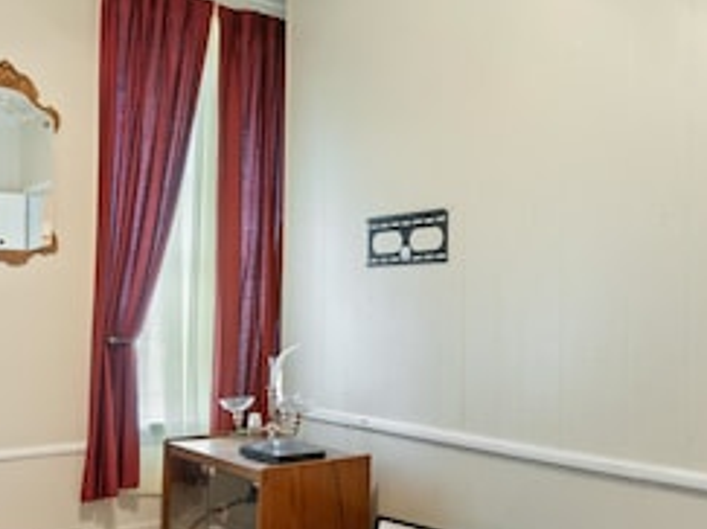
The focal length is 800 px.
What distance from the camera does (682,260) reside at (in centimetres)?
204

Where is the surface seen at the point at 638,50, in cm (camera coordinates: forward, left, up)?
(219, -79, 58)

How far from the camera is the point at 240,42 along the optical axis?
12.0 feet

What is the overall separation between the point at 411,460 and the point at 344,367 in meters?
0.54

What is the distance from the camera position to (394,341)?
117 inches

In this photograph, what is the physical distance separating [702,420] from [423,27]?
1710mm

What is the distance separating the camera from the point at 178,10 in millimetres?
3513

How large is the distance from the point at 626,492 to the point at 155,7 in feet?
8.70

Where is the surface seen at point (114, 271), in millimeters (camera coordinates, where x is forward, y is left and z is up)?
(3290, 939, -42)

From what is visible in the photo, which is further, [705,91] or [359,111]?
[359,111]

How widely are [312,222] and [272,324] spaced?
0.52 m

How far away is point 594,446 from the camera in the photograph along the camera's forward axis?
7.25 ft

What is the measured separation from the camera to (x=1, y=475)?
3073 millimetres

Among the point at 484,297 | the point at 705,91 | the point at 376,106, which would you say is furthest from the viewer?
the point at 376,106

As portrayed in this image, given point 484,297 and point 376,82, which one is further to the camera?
point 376,82

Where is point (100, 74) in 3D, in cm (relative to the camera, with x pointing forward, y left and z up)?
(334, 99, 74)

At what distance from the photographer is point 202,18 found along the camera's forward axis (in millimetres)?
3569

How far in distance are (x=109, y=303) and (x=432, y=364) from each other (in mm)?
1356

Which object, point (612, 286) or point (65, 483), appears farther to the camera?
point (65, 483)

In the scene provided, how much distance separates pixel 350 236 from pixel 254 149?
2.37 ft

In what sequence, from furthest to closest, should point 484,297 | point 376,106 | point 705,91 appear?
point 376,106 > point 484,297 > point 705,91

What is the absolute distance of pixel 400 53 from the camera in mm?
3040

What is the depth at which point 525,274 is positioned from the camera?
2467 mm
